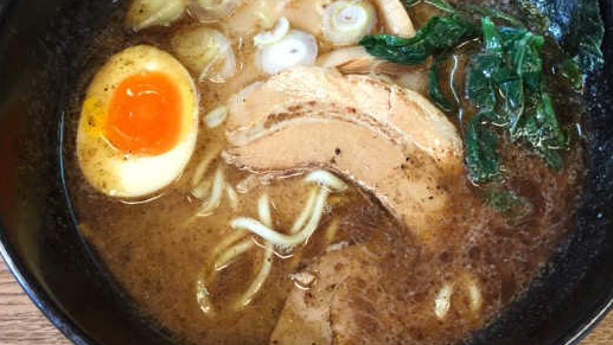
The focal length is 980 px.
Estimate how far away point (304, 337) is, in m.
0.28
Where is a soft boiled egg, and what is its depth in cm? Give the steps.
Position in the image: (138, 123)
Endpoints: (117, 196), (157, 49)
Apparent size = √((157 - 117)² + (196 - 49)²) = 152 px
Real size ≈ 4.9 cm
Depth = focal length × real size / apparent size = 980 × 4.9 / 152 = 31.6 cm
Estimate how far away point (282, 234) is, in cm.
30.1
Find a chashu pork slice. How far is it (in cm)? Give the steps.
Position in the image: (349, 138)
Endpoints: (230, 100), (460, 168)
Apparent size = √((460 - 230)² + (168 - 100)²) = 240 px
Real size ≈ 7.7 cm
Depth = focal length × real size / apparent size = 980 × 7.7 / 240 = 31.4 cm
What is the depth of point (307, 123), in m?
0.31
